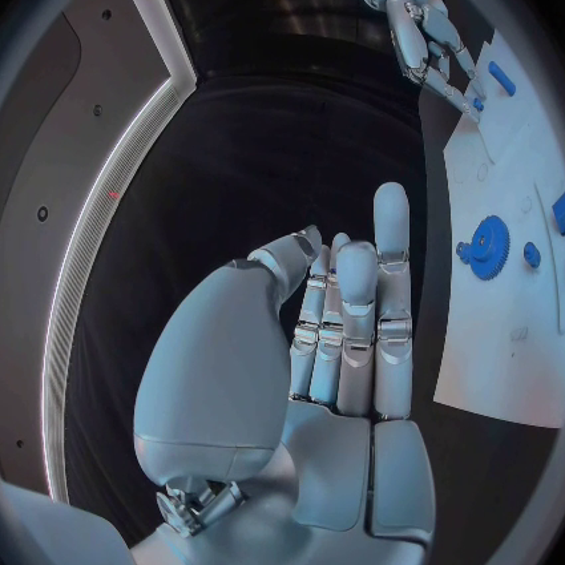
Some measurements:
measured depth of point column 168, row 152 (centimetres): 89.1
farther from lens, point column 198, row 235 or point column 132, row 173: point column 132, row 173
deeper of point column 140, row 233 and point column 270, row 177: point column 140, row 233
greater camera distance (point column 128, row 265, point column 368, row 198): point column 128, row 265
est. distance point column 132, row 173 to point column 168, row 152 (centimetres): 39.3
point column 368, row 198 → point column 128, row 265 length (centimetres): 116.4
